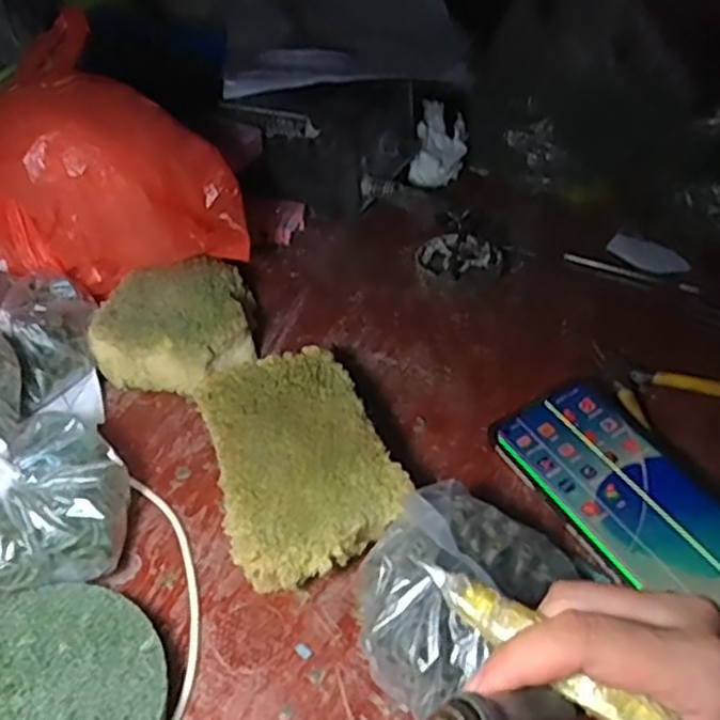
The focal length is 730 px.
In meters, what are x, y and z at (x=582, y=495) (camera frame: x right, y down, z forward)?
(0.126, 0.076, 0.409)

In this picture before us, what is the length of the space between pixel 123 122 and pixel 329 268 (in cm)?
20.6

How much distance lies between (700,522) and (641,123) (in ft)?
1.223

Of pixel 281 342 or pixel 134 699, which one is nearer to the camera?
pixel 134 699

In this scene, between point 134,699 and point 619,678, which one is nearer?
point 619,678

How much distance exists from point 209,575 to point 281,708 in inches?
3.22

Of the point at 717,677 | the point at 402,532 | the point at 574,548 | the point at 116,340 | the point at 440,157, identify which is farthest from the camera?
the point at 440,157

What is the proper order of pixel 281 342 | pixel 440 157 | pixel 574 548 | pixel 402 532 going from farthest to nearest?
pixel 440 157 → pixel 281 342 → pixel 574 548 → pixel 402 532

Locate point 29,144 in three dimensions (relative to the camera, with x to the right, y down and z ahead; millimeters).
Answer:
(-187, -122, 411)

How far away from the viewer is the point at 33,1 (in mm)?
737

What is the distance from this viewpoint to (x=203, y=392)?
1.419ft

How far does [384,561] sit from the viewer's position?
0.348 m

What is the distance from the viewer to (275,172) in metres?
0.636

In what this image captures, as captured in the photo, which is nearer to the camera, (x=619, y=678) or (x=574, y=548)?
(x=619, y=678)

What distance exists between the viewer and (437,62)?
2.280ft

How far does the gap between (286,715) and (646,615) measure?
170mm

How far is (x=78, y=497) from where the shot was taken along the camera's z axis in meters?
0.364

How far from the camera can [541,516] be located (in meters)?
0.414

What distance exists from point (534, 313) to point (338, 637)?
0.982 feet

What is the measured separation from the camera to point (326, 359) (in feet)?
1.480

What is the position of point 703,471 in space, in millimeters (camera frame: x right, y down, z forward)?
(206, 67, 435)

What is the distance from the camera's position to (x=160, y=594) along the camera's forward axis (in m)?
0.378

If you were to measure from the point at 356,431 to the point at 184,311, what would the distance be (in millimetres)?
157
